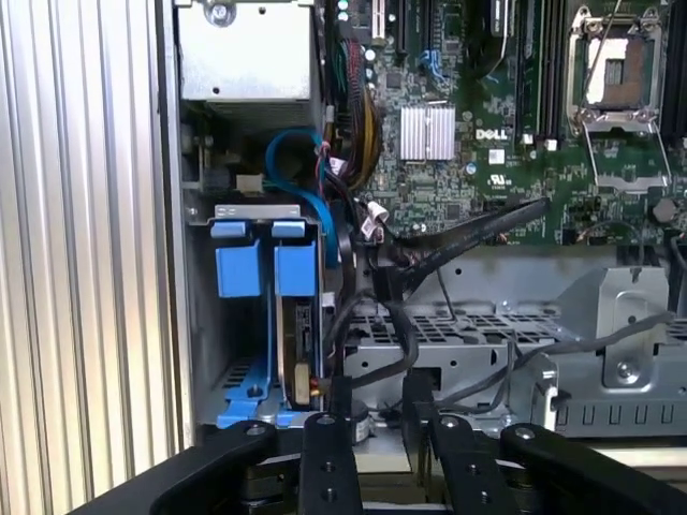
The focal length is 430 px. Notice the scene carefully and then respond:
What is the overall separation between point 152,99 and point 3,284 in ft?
0.691

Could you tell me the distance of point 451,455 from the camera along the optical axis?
0.316 ft

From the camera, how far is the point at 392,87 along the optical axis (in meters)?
0.342

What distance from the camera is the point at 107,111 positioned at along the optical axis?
0.358 metres

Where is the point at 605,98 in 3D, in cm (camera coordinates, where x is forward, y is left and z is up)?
(34.6, -21.6, 13.5)

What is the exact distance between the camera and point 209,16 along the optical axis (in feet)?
0.648

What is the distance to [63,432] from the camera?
1.270ft

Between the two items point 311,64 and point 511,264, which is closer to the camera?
point 311,64

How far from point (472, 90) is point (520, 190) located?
0.091m

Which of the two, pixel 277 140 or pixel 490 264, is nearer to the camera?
pixel 277 140

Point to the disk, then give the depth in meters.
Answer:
(293, 349), 0.234 meters

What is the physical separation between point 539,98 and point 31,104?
0.418m

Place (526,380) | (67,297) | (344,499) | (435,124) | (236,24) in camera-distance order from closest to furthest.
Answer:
(344,499) < (236,24) < (526,380) < (435,124) < (67,297)

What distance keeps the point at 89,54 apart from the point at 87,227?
14.6 cm

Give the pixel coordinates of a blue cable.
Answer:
(321, 208)

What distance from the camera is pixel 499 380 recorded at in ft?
0.916

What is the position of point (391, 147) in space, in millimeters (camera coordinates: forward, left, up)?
(349, -39, 94)

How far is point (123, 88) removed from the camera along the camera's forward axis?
35.7 centimetres

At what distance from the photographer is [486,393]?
0.285 meters
